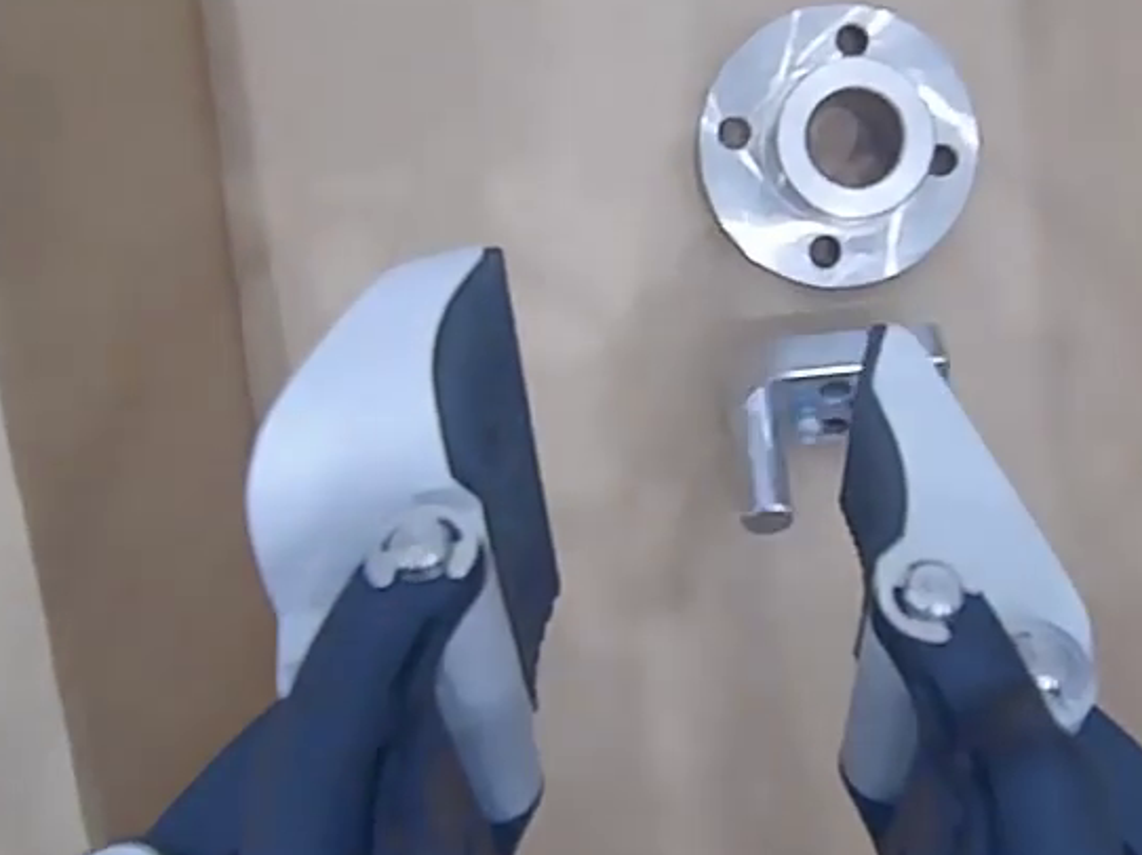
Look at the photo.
Before the grasp: does the small round silver metal disc at <839, 123> fit within a 0.03 meters grip aperture?
Answer:
no
